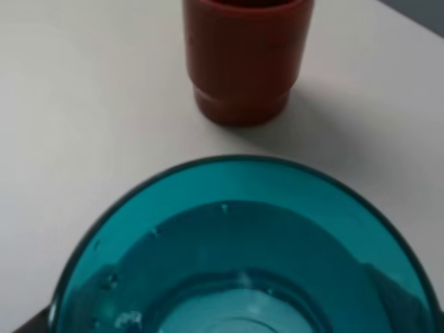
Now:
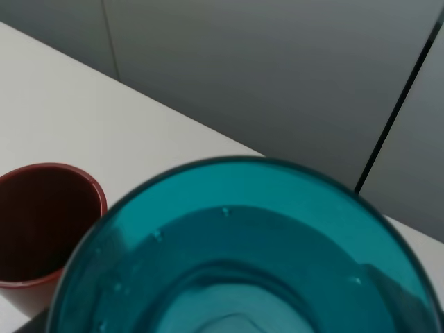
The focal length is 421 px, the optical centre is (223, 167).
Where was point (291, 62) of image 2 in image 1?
out of view
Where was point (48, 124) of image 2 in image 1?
out of view
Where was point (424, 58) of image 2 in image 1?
out of view
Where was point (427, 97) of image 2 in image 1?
out of view
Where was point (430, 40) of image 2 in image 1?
out of view
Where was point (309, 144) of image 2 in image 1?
out of view
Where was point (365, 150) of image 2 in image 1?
out of view
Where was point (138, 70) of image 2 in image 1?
out of view
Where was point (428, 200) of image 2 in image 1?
out of view
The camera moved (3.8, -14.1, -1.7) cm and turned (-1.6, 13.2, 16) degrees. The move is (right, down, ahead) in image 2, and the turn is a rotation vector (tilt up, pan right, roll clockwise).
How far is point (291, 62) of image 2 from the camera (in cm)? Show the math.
Match in image 1: out of view, so can't triangulate
Depth ≈ 45.2 cm
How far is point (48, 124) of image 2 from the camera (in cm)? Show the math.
Match in image 1: out of view, so can't triangulate
Depth ≈ 39.0 cm
